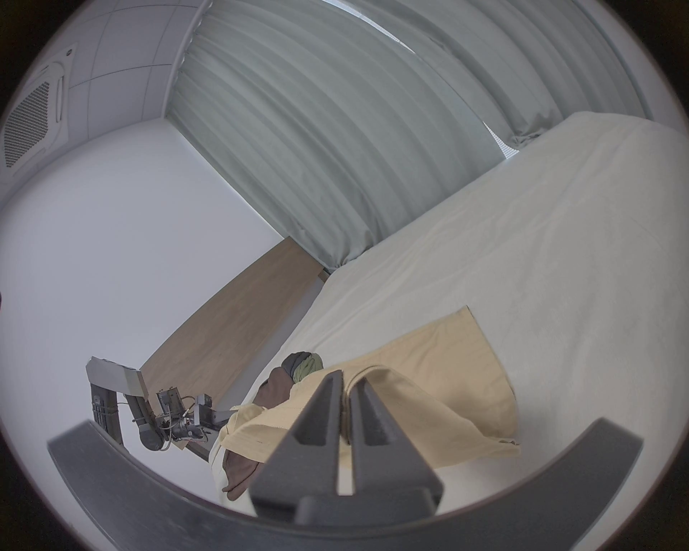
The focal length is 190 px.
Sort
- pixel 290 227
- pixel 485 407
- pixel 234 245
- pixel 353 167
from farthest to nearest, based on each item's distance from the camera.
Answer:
pixel 290 227 → pixel 234 245 → pixel 353 167 → pixel 485 407

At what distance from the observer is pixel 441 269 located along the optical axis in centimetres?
47.3

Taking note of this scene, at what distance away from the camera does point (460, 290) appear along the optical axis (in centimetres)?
36.0

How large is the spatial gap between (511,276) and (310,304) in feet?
3.91

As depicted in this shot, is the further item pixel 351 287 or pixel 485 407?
pixel 351 287

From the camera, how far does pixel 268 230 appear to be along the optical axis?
1430mm

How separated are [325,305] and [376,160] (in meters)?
0.86

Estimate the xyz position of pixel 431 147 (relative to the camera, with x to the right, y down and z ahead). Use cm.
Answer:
(45.5, -66.5, 79.2)

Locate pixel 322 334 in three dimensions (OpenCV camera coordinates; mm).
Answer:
(-86, 233, 728)

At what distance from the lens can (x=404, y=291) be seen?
0.54 m

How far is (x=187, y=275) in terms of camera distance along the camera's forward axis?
90.3 centimetres

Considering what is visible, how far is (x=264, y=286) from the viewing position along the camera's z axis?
115.6 cm

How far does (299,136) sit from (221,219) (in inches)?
31.76

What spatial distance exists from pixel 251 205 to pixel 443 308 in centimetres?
154.8

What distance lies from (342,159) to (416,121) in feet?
1.55

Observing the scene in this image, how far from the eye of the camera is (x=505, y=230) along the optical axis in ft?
1.19

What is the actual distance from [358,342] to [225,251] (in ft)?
3.61

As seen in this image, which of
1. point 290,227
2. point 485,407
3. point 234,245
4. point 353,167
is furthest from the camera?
point 290,227

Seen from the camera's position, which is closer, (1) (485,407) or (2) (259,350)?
(1) (485,407)

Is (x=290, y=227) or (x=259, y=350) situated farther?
(x=290, y=227)

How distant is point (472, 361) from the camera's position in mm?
229

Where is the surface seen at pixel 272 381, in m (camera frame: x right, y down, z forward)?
(-0.245, 0.364, 0.570)

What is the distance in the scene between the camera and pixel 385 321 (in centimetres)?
49.1
